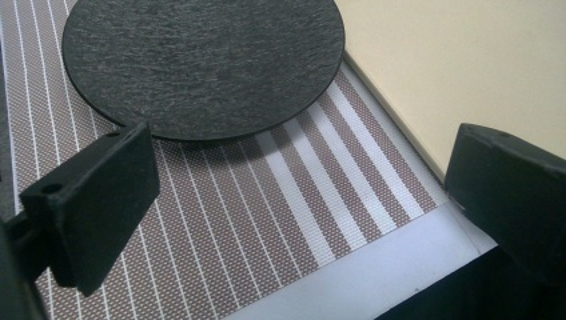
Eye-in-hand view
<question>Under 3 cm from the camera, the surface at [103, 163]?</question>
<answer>no</answer>
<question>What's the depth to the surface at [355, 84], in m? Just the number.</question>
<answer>0.235</answer>
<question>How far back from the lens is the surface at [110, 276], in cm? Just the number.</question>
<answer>16.1</answer>
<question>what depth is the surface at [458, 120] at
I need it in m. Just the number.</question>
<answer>0.221</answer>
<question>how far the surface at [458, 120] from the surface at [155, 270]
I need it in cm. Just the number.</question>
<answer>23.4</answer>
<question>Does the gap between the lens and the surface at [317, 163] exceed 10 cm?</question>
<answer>yes</answer>
